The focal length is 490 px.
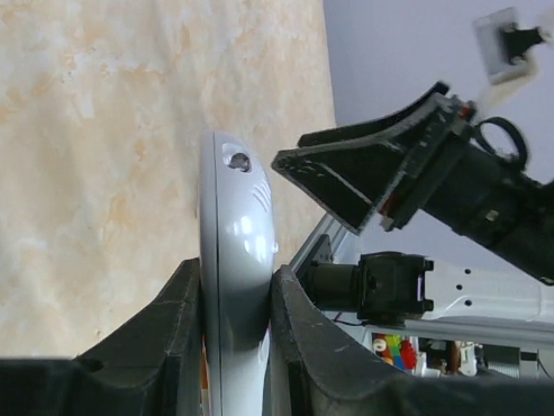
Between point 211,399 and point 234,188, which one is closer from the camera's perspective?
point 234,188

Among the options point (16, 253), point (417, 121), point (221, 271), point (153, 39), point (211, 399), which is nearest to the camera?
point (221, 271)

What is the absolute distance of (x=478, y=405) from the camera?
0.034 m

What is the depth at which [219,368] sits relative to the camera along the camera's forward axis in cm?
13.0

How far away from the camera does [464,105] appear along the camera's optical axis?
0.306 m

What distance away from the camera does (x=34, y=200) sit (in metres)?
0.246

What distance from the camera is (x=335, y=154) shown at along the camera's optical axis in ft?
1.069

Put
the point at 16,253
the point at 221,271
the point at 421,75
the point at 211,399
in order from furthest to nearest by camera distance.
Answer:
the point at 421,75 > the point at 16,253 > the point at 211,399 > the point at 221,271

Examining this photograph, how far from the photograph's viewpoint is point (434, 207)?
326 mm

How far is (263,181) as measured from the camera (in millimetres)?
123

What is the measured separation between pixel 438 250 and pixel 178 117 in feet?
2.183

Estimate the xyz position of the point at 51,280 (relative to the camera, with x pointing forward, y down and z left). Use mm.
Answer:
(256, 40, 124)

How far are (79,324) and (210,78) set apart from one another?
243 mm

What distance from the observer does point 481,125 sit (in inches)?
12.27

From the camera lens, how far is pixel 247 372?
135 mm

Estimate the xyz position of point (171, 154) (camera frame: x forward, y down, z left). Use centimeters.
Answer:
(36.6, -4.1, 8.1)

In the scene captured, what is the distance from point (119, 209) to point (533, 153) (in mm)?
701

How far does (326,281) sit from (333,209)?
29.9 centimetres

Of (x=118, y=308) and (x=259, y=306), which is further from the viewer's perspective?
(x=118, y=308)

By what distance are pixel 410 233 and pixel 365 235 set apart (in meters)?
0.084

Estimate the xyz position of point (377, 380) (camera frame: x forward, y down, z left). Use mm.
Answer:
(71, 25, -14)

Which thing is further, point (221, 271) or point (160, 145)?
point (160, 145)

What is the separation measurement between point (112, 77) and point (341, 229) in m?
0.570
